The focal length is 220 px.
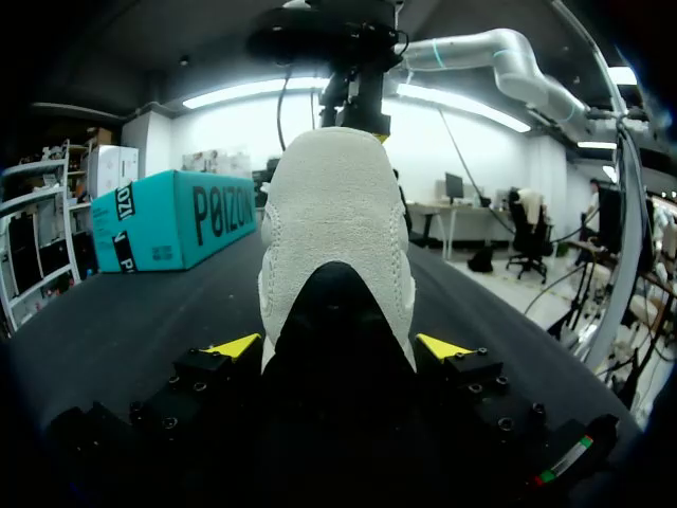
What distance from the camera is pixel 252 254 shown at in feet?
1.229

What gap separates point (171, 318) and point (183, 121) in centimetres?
422.4

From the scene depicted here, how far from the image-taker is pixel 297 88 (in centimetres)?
248.6

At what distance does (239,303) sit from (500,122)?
4.737 metres

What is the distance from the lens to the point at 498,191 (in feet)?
10.538

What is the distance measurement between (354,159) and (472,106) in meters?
4.039

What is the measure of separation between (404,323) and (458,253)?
3.526 meters

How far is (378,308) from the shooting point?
2.71 inches

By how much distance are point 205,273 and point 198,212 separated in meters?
0.120

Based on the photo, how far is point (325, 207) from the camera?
0.231ft

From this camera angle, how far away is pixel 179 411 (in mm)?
42

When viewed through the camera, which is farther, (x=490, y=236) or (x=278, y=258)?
(x=490, y=236)

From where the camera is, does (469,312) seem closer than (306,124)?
Yes

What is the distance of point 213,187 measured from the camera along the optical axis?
37.0cm

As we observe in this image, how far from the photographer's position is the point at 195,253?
1.035 feet

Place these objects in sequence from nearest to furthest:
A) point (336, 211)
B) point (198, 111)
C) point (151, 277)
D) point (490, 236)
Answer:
point (336, 211)
point (151, 277)
point (198, 111)
point (490, 236)

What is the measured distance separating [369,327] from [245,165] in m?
3.162

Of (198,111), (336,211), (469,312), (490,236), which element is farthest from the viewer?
(490,236)

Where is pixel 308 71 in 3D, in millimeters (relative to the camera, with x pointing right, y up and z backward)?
(-413, 2507, -2171)

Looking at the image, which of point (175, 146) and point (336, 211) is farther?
point (175, 146)

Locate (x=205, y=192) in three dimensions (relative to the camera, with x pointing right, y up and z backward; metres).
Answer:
(-0.245, 0.124, -0.343)

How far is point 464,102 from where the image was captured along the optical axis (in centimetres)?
241.7

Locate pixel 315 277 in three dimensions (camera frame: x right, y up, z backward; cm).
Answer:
(-0.7, -0.6, -7.0)
